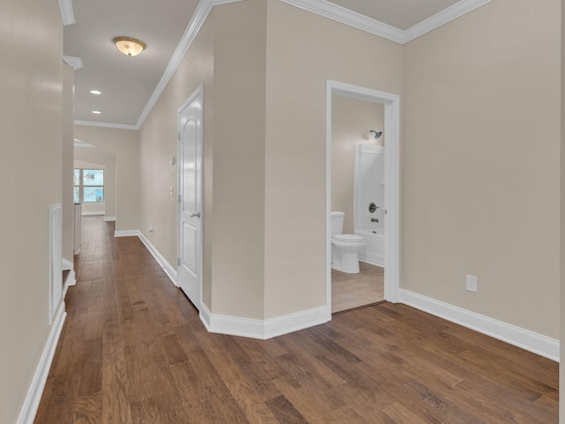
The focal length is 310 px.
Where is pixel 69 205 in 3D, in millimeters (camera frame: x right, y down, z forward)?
(-2505, -81, 3657)

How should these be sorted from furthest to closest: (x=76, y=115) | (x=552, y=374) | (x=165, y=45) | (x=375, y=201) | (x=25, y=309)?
(x=76, y=115), (x=375, y=201), (x=165, y=45), (x=552, y=374), (x=25, y=309)

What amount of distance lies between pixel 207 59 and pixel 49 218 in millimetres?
1676

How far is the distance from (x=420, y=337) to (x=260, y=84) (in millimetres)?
2256

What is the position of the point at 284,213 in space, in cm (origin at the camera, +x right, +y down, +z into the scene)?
(2, 2, 242)

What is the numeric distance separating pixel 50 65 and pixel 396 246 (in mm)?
3172

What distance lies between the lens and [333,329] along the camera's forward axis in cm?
250

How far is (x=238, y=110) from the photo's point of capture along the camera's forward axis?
7.75 feet

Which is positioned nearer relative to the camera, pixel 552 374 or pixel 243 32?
pixel 552 374

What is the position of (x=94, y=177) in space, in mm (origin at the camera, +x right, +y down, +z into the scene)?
(-8199, -1517, 13612)

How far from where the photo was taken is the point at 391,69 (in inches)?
118

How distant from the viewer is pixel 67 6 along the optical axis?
2.54 m

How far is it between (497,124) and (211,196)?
2.24m

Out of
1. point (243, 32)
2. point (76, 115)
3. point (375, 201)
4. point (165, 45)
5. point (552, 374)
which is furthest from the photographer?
point (76, 115)

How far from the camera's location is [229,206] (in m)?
2.41

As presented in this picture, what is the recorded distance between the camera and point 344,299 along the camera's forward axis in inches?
125

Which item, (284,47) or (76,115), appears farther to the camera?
(76,115)

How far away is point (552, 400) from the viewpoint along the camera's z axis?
162 cm

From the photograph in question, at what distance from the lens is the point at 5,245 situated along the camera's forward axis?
1193 millimetres

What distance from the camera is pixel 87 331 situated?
8.04ft

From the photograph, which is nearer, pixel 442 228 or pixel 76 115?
pixel 442 228

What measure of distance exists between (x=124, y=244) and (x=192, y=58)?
4510 millimetres

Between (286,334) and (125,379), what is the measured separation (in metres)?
1.12
